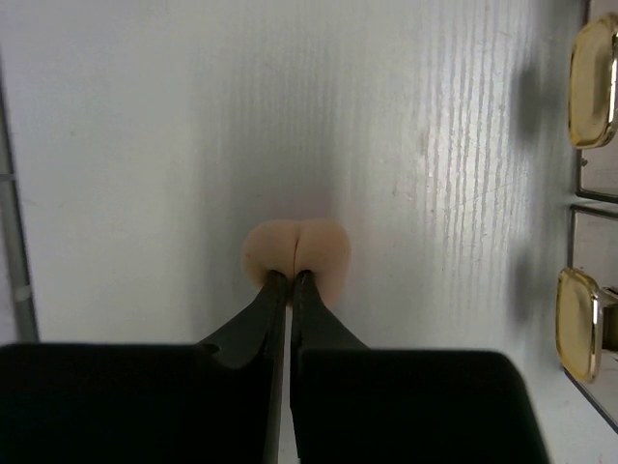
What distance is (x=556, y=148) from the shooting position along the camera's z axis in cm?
15.4

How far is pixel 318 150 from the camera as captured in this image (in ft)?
0.558

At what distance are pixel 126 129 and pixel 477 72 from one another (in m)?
0.162

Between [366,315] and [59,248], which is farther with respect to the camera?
[59,248]

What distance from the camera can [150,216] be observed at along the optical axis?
0.621ft

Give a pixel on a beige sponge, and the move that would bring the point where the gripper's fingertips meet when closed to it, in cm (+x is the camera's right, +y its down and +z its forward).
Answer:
(294,246), offset (0.1, -1.3, 0.1)

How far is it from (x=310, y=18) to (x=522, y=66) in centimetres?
8.9

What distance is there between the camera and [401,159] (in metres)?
0.165

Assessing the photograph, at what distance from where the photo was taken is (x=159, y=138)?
18.1 centimetres

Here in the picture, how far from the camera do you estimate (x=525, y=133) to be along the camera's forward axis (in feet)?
0.509

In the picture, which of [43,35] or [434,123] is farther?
[43,35]

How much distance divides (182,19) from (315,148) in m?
0.084

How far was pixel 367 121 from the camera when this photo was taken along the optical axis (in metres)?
0.164

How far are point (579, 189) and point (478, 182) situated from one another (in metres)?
0.040

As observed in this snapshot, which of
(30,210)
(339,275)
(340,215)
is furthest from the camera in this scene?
(30,210)

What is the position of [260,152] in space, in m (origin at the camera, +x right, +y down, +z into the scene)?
(-0.023, -0.039, 0.174)

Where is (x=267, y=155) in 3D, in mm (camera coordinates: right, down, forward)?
(-19, -38, 174)

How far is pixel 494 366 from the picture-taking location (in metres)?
0.033
